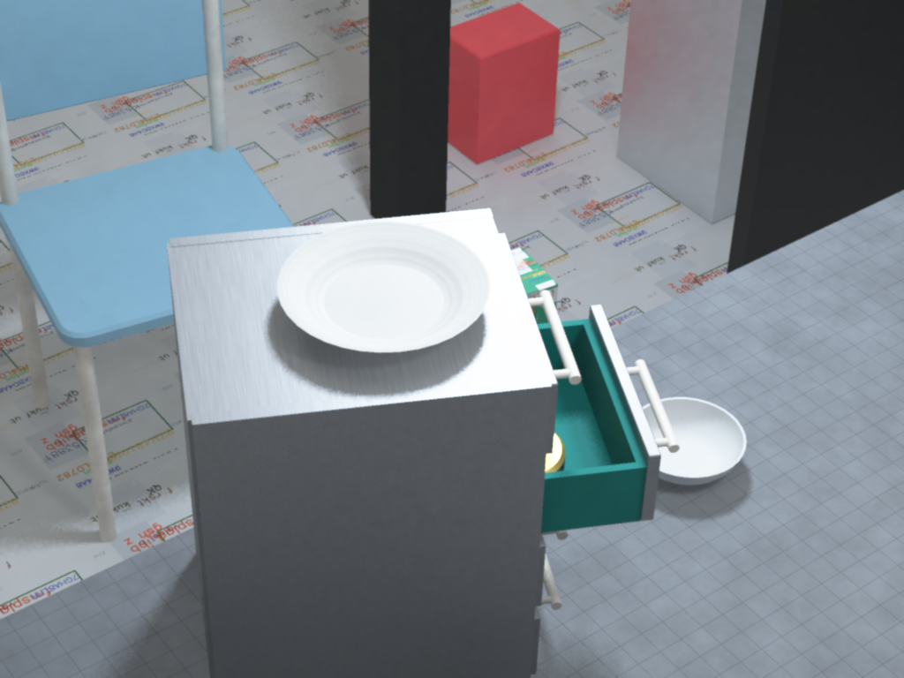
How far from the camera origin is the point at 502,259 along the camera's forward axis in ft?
5.70

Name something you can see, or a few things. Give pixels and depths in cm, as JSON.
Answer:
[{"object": "bowl", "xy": [698, 440], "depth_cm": 215.9}]

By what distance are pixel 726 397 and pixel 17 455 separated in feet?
5.20

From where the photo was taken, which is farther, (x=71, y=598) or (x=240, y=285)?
(x=71, y=598)

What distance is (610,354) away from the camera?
1815 mm

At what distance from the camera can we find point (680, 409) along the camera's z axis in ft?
7.11

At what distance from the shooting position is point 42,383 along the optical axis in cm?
341.5

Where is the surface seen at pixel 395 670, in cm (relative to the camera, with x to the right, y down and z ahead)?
(-5.5, 31.9, 179.7)

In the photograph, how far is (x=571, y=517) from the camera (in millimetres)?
1740

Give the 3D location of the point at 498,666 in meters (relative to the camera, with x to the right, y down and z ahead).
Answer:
(0.045, 0.319, 1.822)

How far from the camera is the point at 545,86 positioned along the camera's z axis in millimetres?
4090

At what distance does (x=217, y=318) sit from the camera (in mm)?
1662

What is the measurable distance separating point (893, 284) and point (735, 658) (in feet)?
2.26

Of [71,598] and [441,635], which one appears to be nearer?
[441,635]

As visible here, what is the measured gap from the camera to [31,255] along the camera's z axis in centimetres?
305.0

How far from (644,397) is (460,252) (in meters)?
0.58

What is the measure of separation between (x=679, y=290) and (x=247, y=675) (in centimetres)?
214.6

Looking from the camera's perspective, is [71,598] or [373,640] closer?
[373,640]
